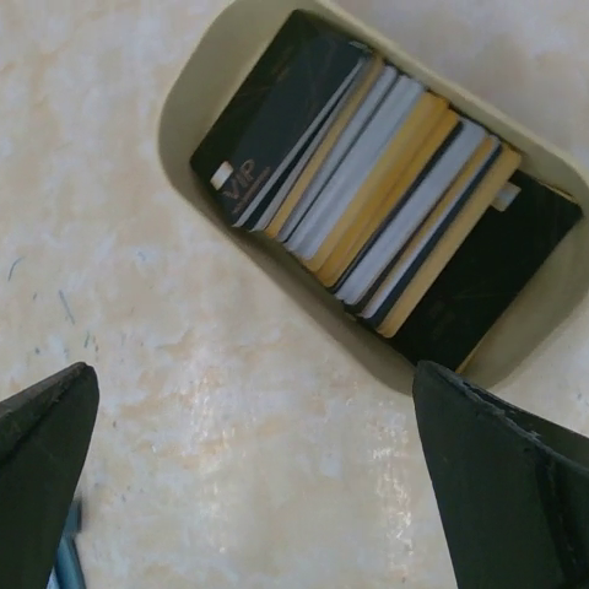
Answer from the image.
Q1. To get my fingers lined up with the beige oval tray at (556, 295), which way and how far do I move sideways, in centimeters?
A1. right by 11.3 centimeters

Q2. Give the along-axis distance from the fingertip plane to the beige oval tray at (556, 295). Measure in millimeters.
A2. 49 millimeters

